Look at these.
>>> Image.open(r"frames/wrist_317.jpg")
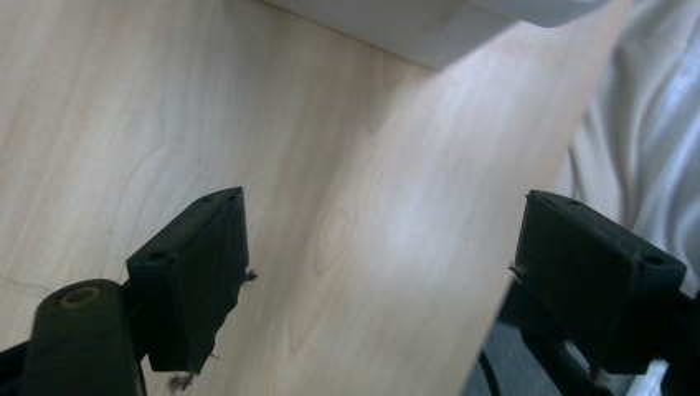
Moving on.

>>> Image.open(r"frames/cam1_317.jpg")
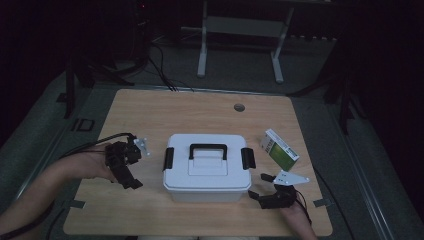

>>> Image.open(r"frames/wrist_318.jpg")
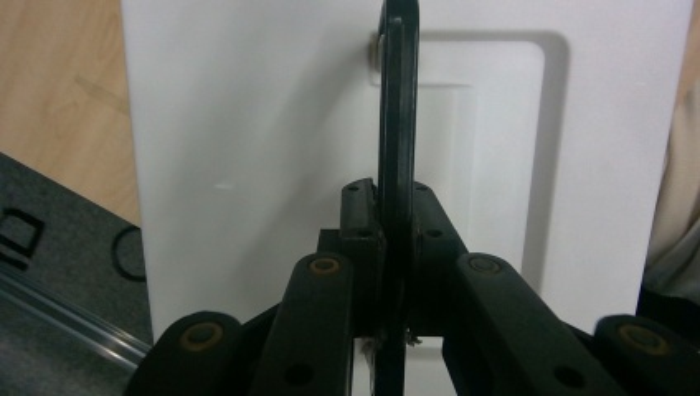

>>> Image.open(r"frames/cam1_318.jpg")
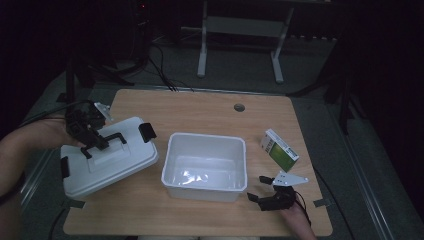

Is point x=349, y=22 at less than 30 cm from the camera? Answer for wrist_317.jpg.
Yep
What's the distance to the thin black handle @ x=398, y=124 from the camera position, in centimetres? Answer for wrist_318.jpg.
8.1 cm
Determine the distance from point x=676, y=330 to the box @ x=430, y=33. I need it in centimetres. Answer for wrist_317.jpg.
15.3 cm
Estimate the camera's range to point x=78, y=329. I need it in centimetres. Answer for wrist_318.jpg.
121.5 cm
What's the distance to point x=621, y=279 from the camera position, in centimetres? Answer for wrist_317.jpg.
6.6 cm
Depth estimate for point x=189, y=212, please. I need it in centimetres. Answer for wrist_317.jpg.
8.4 cm
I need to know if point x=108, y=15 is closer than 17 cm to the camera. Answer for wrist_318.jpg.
Nope
